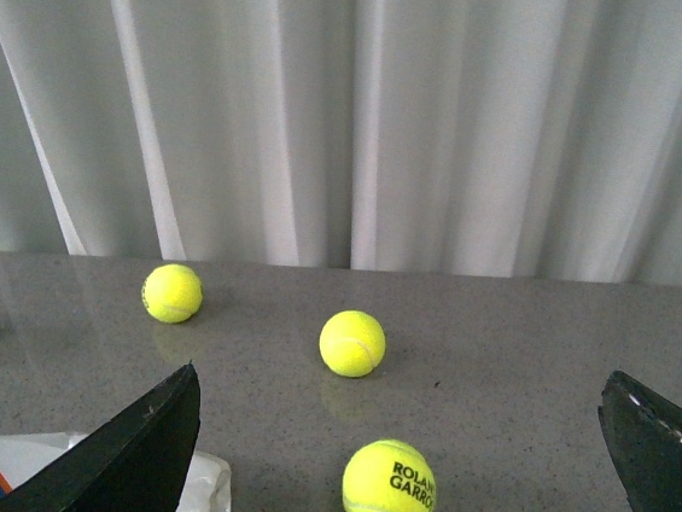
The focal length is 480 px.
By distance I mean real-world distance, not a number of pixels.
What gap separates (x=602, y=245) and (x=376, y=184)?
0.33 meters

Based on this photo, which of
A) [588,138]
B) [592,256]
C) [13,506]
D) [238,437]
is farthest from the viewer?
[592,256]

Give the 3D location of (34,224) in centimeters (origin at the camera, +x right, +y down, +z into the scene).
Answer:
(-46.7, -4.8, 74.0)

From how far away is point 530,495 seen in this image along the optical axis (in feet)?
1.23

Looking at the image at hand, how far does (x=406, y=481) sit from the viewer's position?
323 millimetres

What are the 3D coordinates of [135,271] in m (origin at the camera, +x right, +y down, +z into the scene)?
(-0.295, 0.022, 0.695)

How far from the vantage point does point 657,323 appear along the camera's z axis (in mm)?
590

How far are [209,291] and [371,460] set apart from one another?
0.38m

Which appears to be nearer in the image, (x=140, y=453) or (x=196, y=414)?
(x=140, y=453)

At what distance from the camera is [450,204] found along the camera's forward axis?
2.195 ft

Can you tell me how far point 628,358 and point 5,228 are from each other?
2.874 feet

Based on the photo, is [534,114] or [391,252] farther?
[391,252]

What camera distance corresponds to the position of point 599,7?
20.89 inches

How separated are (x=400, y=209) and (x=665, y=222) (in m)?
0.38

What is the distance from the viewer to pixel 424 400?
47.1 centimetres

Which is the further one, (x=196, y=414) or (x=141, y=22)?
(x=141, y=22)

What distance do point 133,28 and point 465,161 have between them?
42.0 centimetres

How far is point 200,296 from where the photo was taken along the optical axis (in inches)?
22.85

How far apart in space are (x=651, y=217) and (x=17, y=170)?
35.08 inches

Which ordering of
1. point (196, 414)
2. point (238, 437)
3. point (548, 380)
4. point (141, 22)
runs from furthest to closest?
point (141, 22), point (548, 380), point (238, 437), point (196, 414)

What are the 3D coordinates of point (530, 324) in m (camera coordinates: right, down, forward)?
(0.235, 0.085, 0.586)

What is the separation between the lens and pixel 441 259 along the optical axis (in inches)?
28.26

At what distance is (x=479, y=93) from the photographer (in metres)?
0.58
